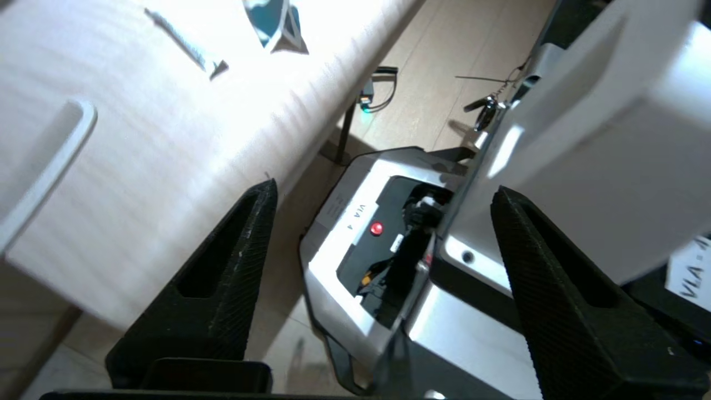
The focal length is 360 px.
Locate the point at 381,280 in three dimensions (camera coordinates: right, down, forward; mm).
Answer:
(53, 153, 741)

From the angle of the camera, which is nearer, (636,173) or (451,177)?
(636,173)

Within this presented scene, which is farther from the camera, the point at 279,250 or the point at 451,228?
the point at 279,250

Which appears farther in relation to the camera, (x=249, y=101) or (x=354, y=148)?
(x=354, y=148)

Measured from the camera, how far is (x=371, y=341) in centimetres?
69.4

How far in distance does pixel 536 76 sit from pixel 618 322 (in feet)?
1.22

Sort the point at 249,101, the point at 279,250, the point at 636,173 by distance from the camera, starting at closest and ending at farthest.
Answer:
the point at 636,173, the point at 249,101, the point at 279,250

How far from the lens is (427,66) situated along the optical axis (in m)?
1.15

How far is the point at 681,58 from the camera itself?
13.0cm

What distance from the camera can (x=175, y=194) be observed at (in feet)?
0.73

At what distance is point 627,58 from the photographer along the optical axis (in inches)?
6.82

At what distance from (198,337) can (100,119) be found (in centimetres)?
22.1

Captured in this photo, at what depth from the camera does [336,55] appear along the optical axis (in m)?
0.26

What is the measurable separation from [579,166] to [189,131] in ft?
0.74

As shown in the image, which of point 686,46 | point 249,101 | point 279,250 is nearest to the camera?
point 686,46

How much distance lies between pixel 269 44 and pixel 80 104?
5.01 inches

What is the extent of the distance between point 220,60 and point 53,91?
0.10 metres

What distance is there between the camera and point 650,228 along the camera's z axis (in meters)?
0.18

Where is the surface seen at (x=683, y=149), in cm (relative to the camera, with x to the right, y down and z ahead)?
(12.9, -2.2, 14.0)

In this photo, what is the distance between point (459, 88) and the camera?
3.751ft

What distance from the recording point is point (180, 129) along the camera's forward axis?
0.762 ft

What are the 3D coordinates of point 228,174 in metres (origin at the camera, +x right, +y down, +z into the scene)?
(-0.081, -0.020, 0.230)

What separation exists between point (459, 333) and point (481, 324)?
21mm
